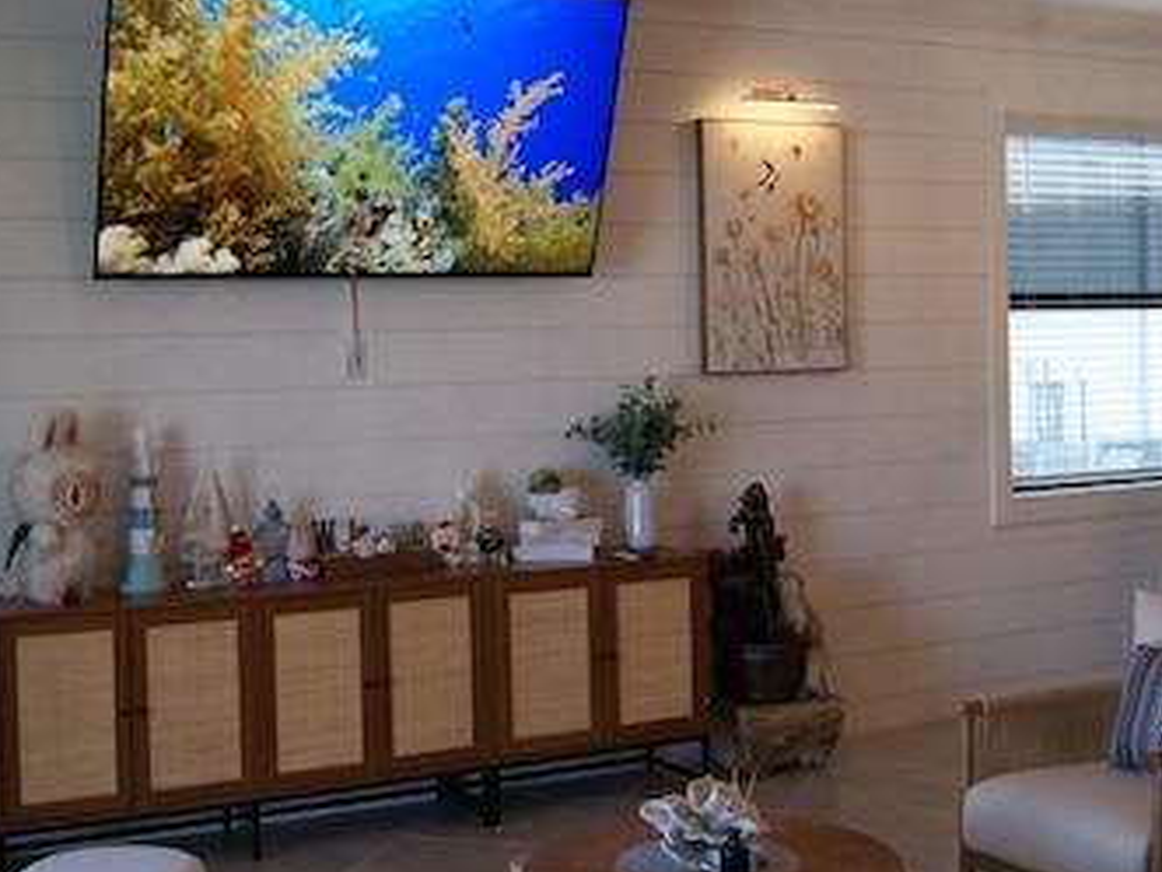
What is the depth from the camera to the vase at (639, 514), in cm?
568.4
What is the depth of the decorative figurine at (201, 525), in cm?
512.5
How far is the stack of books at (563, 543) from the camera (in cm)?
544.1
